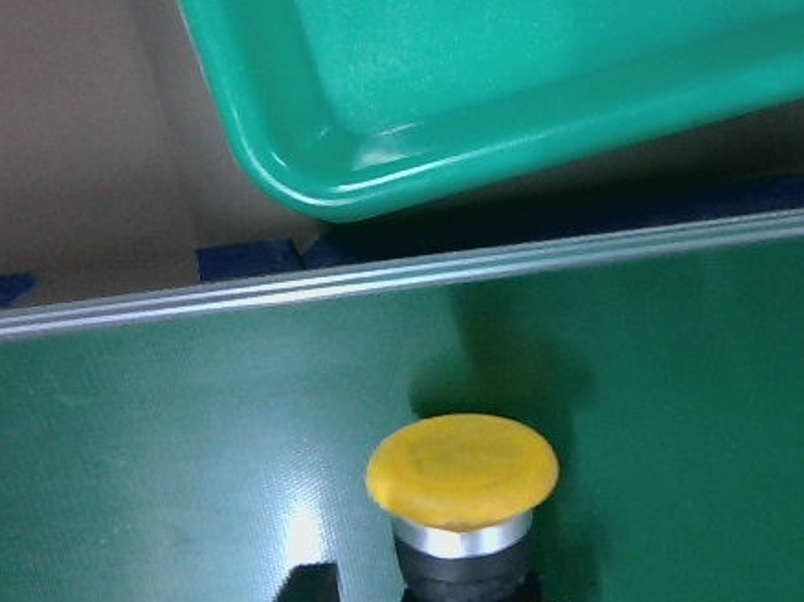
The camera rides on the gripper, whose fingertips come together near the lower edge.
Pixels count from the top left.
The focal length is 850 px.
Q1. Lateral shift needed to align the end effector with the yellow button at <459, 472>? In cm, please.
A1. 2.6 to the left

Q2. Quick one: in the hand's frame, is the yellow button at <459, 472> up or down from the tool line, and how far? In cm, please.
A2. 1.5 up

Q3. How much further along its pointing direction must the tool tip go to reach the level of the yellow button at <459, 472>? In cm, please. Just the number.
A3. 1.4

